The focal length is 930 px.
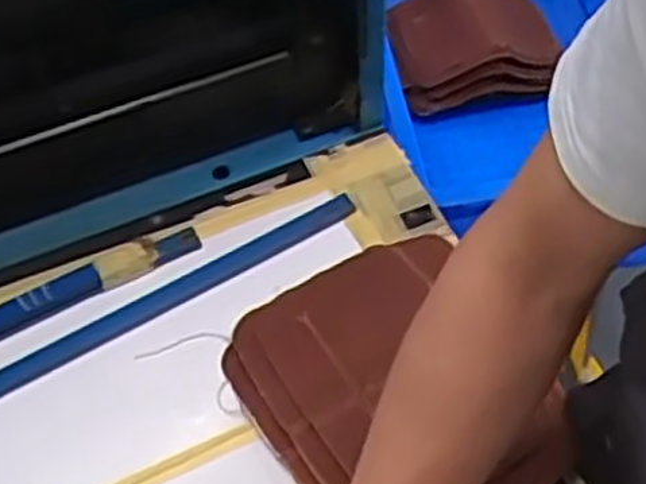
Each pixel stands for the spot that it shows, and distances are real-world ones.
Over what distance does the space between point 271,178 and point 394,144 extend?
0.111 meters

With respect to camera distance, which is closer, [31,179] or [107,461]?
[107,461]

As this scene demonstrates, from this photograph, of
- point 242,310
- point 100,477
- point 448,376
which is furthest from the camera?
point 242,310

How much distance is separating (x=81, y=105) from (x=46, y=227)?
0.385 feet

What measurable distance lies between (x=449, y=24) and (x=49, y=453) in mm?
697

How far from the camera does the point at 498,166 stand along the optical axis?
1091mm

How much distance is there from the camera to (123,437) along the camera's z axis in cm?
66.2

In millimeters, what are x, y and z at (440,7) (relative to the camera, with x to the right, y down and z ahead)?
(144, -288, 1126)

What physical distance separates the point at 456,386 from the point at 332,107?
1.295 feet

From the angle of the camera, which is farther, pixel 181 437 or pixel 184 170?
pixel 184 170

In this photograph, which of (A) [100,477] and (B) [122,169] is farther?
(B) [122,169]

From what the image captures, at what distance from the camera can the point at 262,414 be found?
66.2cm

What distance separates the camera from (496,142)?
110.2 cm

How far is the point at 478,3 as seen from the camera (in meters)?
1.132

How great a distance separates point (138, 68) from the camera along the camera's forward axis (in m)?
0.707

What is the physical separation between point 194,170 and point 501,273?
392mm

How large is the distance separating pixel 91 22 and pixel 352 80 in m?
0.229

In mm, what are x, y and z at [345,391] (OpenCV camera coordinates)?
(16, 105, 665)

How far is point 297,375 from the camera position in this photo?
0.677 metres

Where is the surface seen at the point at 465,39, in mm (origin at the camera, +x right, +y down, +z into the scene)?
(170, -241, 1096)

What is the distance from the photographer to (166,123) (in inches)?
29.37

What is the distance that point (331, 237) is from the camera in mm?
747

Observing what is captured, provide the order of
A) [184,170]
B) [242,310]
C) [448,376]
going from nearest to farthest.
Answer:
[448,376], [242,310], [184,170]
